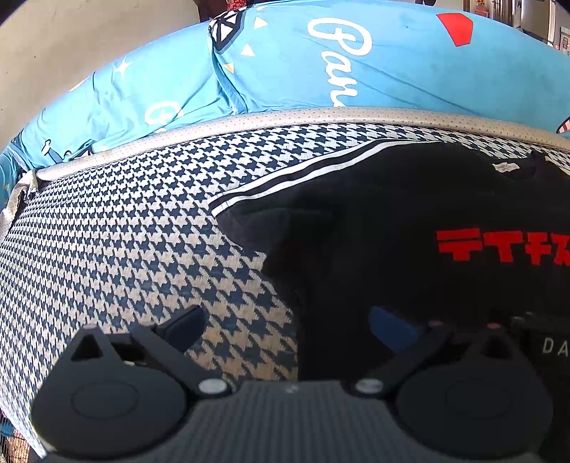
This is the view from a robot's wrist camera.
**Range to the point at [269, 167] (mm)? A rough figure will do. Write numbers in words.**
two hundred eighty-one millimetres

**Range to the point at [151, 103] (mm)? A rough figure will do. Write numbers in words.**
three hundred forty-eight millimetres

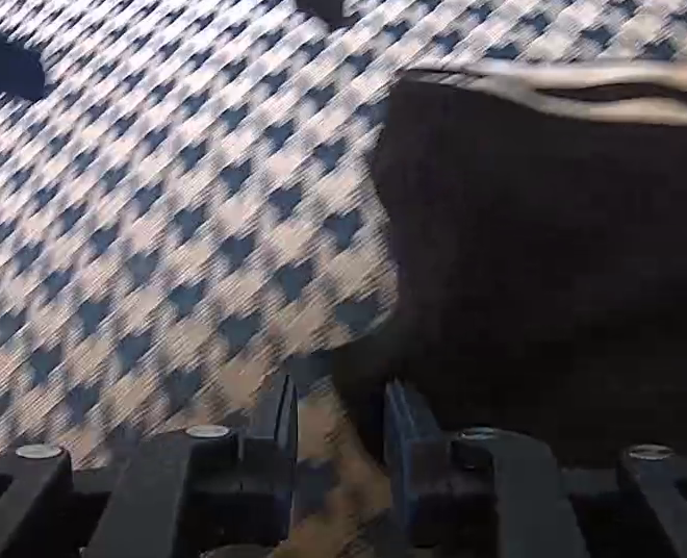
**Range to the point at [520, 477] (mm)? A rough figure will do. Write numbers in words.**
eighty-three millimetres

**Range to the point at [183, 408] (mm)? A rough figure will do. Write numbers in words.**
one hundred ninety-six millimetres

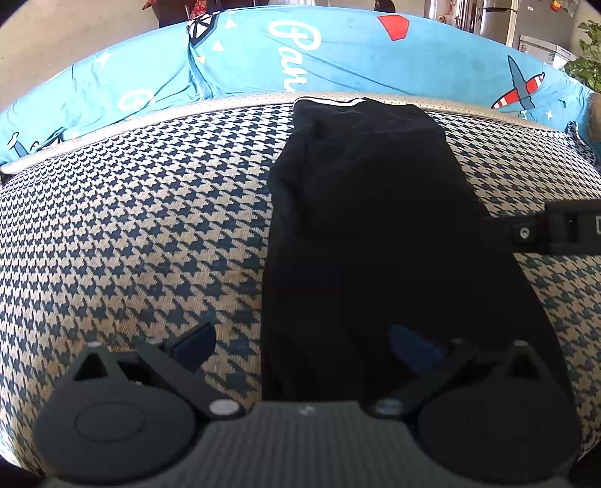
**Range to the point at [532, 202] (mm)? A rough figure will do. Write numbers in words.**
two hundred forty-six millimetres

**Range to the point at [200, 240] (mm)? A rough figure will do. Write numbers in words.**
two hundred eighteen millimetres

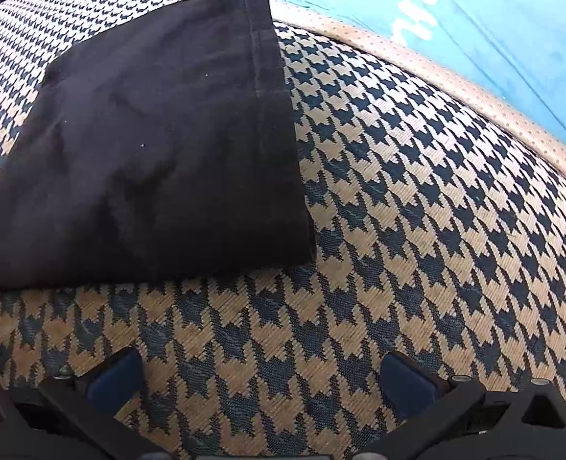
**Range to the point at [277, 257] (mm)? A rough figure will do. Write numbers in words.**
one hundred fifty-three millimetres

**Range to the point at [430, 427] (mm)? A rough figure will do. Write numbers in words.**
sixty-four millimetres

